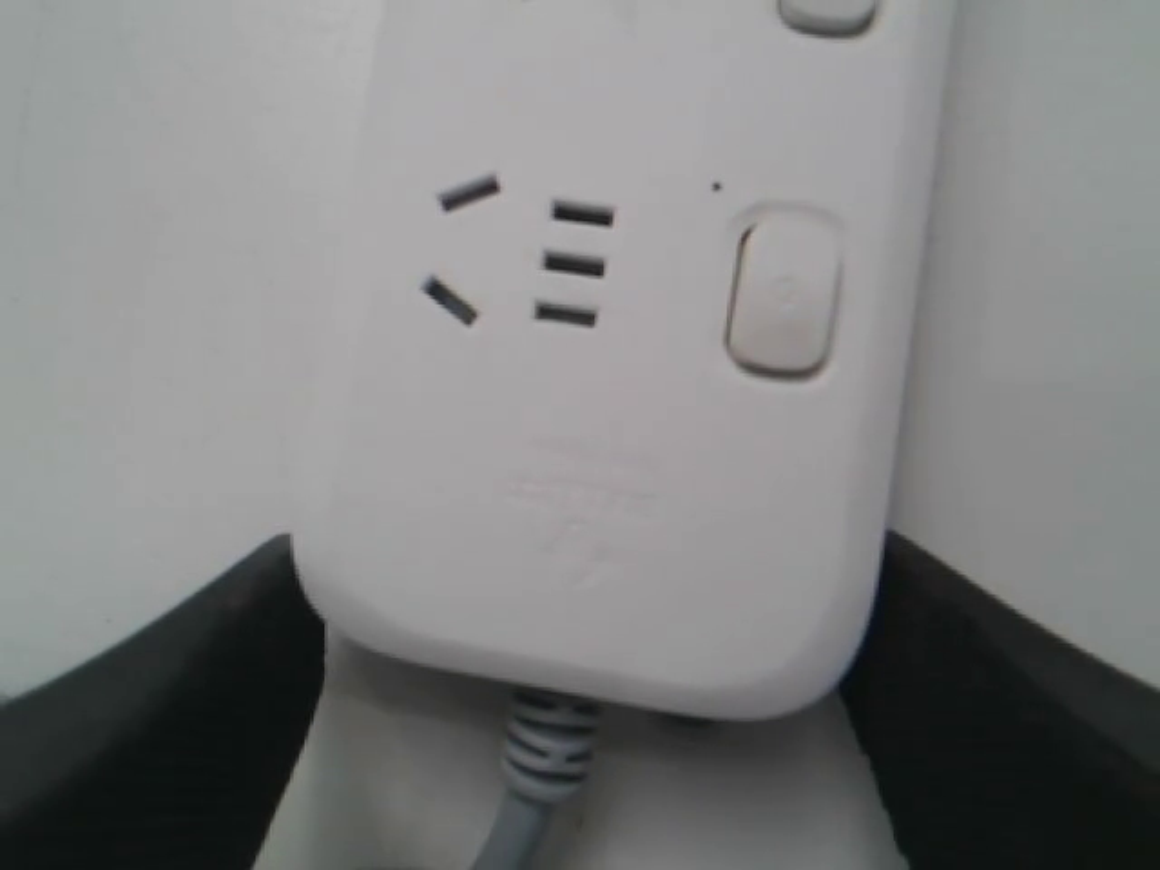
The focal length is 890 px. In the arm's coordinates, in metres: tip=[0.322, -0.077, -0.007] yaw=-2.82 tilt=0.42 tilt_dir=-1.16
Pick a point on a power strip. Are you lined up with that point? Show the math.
Power strip: pixel (599, 455)
Spot straight below the gripper: (589, 632)
Gap right in the image ≈ 0.002 m
Gap up in the image ≈ 0.024 m
Image right, in the arm's axes = (cos(yaw), sin(yaw)) = (cos(-2.82), sin(-2.82)) = (-0.949, -0.316)
Image up, in the arm's axes = (-sin(yaw), cos(yaw)) = (0.316, -0.949)
Move = gap right × image right + gap up × image up = 0.002 × (-0.949, -0.316) + 0.024 × (0.316, -0.949) = (0.006, -0.023) m
New position = tip + move = (0.322, -0.077) + (0.006, -0.023) = (0.328, -0.100) m
Distance to move = √(0.006² + (-0.023)²) = 0.024 m
Lined up (within 0.02 m)? 0.024 ≥ 0.02, so no
